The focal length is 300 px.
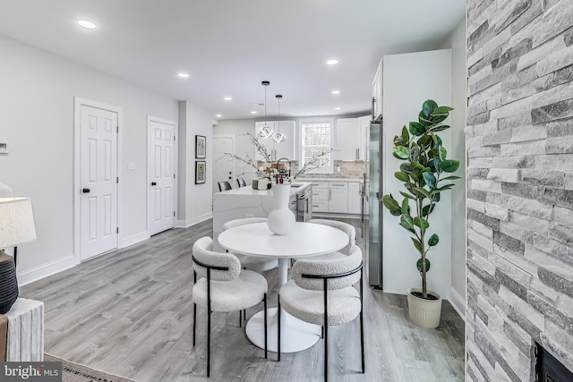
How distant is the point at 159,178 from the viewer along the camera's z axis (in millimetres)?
5469

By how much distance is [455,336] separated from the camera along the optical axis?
7.34ft

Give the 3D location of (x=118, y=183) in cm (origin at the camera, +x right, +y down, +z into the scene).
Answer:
(-254, -11, 448)

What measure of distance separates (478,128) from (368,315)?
1.98 metres

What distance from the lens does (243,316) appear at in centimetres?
246

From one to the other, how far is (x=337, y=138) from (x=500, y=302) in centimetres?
662

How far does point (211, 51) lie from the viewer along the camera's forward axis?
3.32 m

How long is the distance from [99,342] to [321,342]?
5.29ft

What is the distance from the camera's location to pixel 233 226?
2738 mm

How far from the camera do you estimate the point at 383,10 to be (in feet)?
8.07

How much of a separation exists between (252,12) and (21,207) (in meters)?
2.17

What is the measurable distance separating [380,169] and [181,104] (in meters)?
4.51

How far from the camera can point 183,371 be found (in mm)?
1842

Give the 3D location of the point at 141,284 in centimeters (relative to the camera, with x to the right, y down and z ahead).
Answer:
(-158, 101, 321)

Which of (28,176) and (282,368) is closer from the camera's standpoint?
(282,368)

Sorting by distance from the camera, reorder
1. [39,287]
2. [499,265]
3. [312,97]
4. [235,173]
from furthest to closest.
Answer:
[235,173], [312,97], [39,287], [499,265]

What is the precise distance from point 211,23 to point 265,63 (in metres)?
1.07

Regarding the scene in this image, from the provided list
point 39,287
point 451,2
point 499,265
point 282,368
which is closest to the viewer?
point 499,265

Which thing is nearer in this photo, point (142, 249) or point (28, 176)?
point (28, 176)

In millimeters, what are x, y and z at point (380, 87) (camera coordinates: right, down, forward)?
(954, -1049, 2988)

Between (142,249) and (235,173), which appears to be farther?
(235,173)

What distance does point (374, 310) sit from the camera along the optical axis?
8.70 feet

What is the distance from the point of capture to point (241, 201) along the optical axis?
3971 mm
